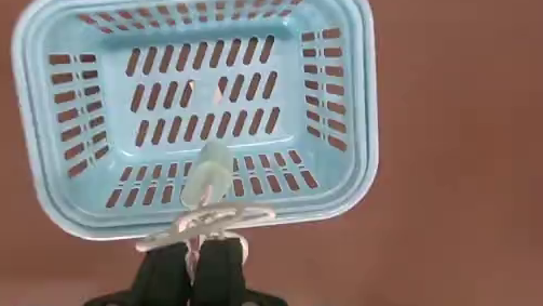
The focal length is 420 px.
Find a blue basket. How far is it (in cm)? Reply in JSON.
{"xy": [137, 70], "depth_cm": 54.7}
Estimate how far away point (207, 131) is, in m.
0.564
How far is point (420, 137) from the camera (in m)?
0.574
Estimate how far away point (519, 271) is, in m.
0.614
